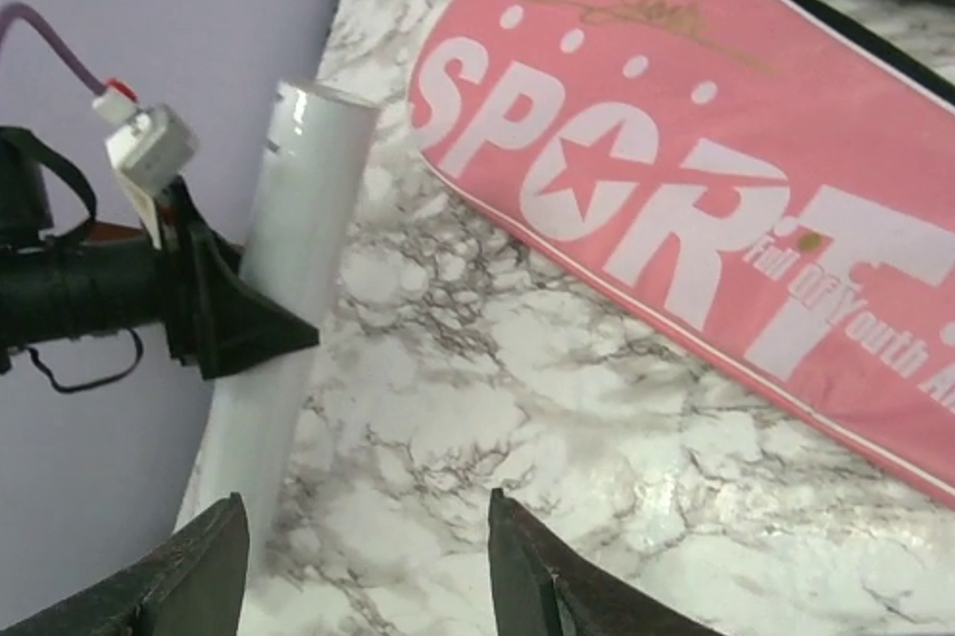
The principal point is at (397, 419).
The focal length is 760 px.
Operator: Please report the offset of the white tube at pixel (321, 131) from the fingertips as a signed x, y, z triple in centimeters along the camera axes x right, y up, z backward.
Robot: [-4.0, 19.5, -30.9]
